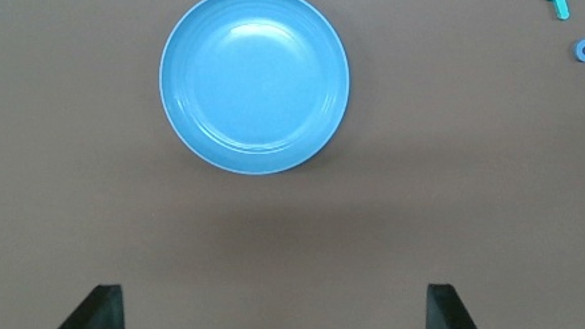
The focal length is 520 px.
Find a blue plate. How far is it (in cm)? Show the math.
Location: (254, 80)
Endpoints: (159, 80), (350, 80)
Size in pixels = 350 - 159 = 191 px
Actual size: about 19.9 cm
Depth = focal length * actual size / size in pixels = 520 * 19.9 / 191 = 54.2 cm
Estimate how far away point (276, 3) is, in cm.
53.6
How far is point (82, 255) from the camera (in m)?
0.586
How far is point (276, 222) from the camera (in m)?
0.581
